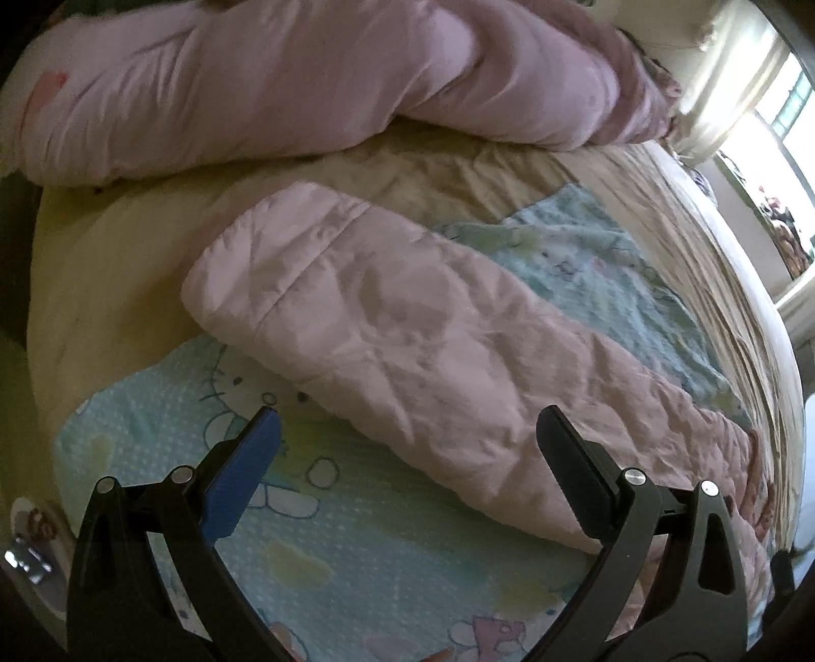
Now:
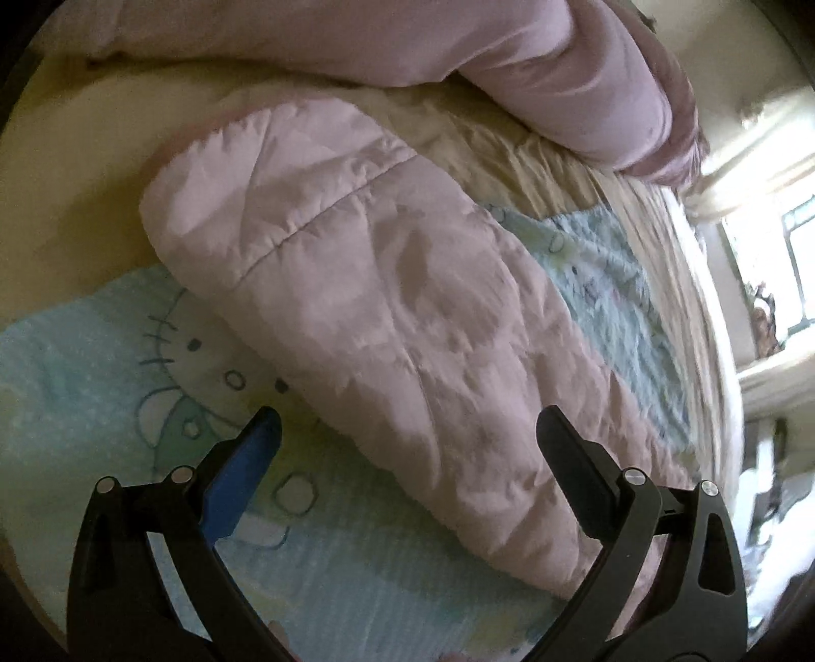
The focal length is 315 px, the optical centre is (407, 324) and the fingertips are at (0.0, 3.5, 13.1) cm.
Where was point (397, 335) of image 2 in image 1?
[363, 342]
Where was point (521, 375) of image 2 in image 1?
[482, 353]
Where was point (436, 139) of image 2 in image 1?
[394, 181]
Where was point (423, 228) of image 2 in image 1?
[375, 265]
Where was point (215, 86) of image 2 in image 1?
[207, 192]
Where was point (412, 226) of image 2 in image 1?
[367, 265]
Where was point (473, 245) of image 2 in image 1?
[419, 265]
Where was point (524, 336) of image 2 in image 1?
[481, 323]
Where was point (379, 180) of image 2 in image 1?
[338, 239]
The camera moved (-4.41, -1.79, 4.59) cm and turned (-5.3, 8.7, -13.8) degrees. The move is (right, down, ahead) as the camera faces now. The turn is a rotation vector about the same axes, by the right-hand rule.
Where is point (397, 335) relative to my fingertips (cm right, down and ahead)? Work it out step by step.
In image 1: (363, 342)
Lens distortion: small
Without the rotation = (363, 342) rotated by (5.3, -8.7, 13.8) degrees = (314, 296)
Shift in x = 314 - 397 = -83 px
Pixels from centre = 314 - 407 = -93 px
Depth = (focal length * move right - pixels from centre * move ahead) / shift = (315 * (-4.41) - (-93) * 4.59) / (-83) = (-1389.15 - (-426.87)) / (-83) = -962.28 / (-83) = 11.6 cm
Right of the camera = (x - centre x) * depth / focal length = (397 - 407) * 11.6 / 315 = -0.4 cm
Down from the camera = (y - centre y) * depth / focal length = (335 - 324) * 11.6 / 315 = 0.4 cm
From the fingertips = (right, down, depth) - fingertips = (-0.4, 0.4, 11.6) - (0.0, 3.5, 13.1) = (-0.4, -3.1, -1.5) cm
Between the fingers? no
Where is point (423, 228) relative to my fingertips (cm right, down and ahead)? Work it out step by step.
In image 1: (375, 265)
Lens distortion: small
Without the rotation = (375, 265) rotated by (5.3, -8.7, 13.8) degrees = (344, 220)
Shift in x = 344 - 423 = -79 px
Pixels from centre = 344 - 407 = -63 px
Depth = (focal length * move right - pixels from centre * move ahead) / shift = (315 * (-4.41) - (-63) * 4.59) / (-79) = (-1389.15 - (-289.17)) / (-79) = -1099.98 / (-79) = 13.9 cm
Right of the camera ~ 0.7 cm
Down from the camera ~ -4.4 cm
From the fingertips = (right, down, depth) - fingertips = (0.7, -4.4, 13.9) - (0.0, 3.5, 13.1) = (0.7, -7.9, 0.8) cm
Between the fingers? no
